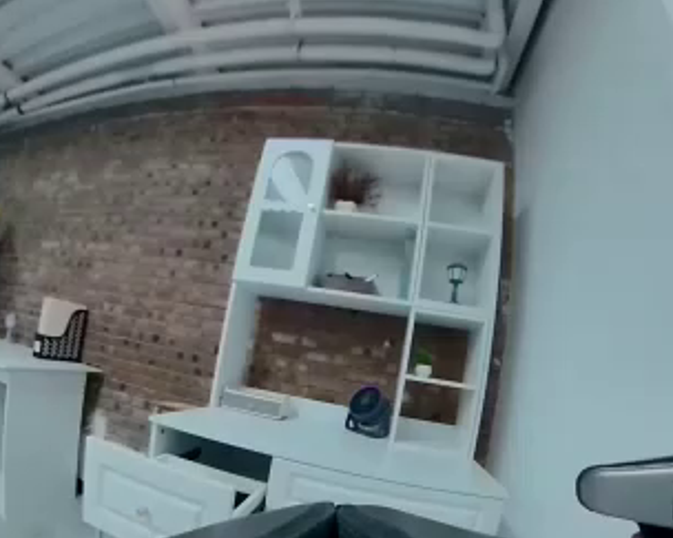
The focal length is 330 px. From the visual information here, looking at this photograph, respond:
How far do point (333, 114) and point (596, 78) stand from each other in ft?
4.30

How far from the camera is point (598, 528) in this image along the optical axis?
0.50m

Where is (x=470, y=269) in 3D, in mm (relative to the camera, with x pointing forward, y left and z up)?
(1377, -565, 12)

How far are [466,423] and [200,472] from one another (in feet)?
3.04

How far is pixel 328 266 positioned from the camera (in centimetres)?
152.0

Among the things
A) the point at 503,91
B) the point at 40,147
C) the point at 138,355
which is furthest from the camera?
the point at 40,147

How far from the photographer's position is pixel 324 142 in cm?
142.1

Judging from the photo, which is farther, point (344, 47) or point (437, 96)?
point (437, 96)

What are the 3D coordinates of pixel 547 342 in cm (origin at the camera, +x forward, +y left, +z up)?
(105.2, -75.1, -23.2)

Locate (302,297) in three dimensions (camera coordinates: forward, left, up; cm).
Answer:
(143.7, 14.8, -12.2)

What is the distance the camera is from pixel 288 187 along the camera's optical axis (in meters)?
1.39

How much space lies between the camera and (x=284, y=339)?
1.51 metres

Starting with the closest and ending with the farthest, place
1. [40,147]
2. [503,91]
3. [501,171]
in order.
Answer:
[501,171], [503,91], [40,147]

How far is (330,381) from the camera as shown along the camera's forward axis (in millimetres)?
1434

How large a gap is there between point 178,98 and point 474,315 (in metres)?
2.23

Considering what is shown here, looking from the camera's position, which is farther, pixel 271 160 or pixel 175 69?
pixel 175 69

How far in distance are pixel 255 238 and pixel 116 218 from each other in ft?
3.79

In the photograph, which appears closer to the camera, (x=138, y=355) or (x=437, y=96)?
(x=138, y=355)

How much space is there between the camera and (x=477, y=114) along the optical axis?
5.935 feet

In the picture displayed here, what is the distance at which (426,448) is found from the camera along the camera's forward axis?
41.77 inches

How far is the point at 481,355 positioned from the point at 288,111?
1662 millimetres

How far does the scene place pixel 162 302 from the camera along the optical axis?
164.7cm

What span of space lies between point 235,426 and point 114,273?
53.09 inches
